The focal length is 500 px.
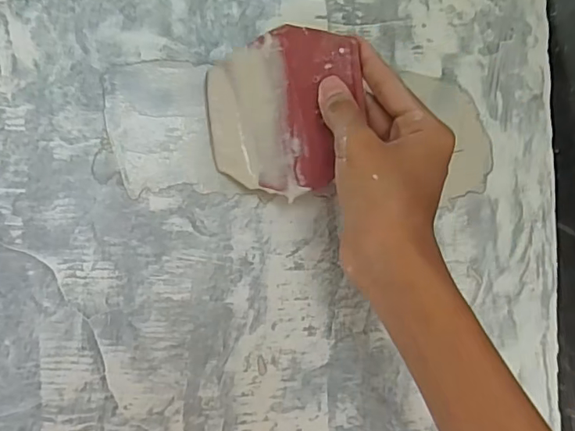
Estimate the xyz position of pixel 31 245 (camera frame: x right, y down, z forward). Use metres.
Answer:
(-0.143, 0.017, 0.282)

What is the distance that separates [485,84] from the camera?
1.228 ft

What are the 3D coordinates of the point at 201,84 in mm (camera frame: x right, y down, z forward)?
(-54, -82, 317)

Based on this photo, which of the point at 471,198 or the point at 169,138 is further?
the point at 471,198

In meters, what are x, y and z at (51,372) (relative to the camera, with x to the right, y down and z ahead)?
(-0.130, 0.087, 0.279)

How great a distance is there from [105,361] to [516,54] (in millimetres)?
359

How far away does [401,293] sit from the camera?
0.239m

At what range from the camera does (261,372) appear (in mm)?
314

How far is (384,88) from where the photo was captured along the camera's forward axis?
28.9 centimetres

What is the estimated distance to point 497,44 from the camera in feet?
1.241

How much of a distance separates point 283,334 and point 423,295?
0.378 feet

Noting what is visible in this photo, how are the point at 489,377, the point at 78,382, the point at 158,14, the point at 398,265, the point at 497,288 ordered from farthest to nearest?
the point at 497,288, the point at 158,14, the point at 78,382, the point at 398,265, the point at 489,377

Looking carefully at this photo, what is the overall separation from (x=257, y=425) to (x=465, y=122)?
0.253 m

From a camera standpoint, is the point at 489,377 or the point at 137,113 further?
the point at 137,113

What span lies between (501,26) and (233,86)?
0.217 metres

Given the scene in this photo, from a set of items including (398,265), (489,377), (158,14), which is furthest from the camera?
(158,14)

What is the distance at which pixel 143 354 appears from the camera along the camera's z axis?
295 mm

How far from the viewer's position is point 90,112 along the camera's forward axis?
297 millimetres

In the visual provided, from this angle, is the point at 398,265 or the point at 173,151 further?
the point at 173,151

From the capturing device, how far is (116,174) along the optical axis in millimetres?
299

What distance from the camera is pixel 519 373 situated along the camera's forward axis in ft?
1.191

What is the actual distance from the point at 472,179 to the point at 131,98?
24.1 centimetres

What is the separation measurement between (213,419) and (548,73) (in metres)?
0.349
